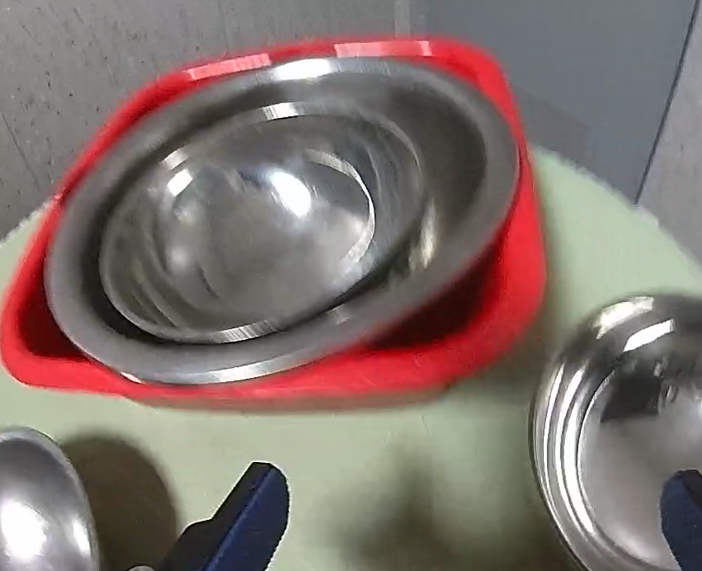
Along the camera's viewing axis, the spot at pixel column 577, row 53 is 93.4 centimetres out.
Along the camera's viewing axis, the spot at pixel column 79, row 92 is 95.5 centimetres out.
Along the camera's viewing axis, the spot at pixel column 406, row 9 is 133.4 centimetres out.
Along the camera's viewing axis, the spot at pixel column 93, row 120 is 101.3 centimetres out.
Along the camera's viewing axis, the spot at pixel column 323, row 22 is 123.6 centimetres out.
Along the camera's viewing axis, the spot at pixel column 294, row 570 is 22.2 centimetres out.
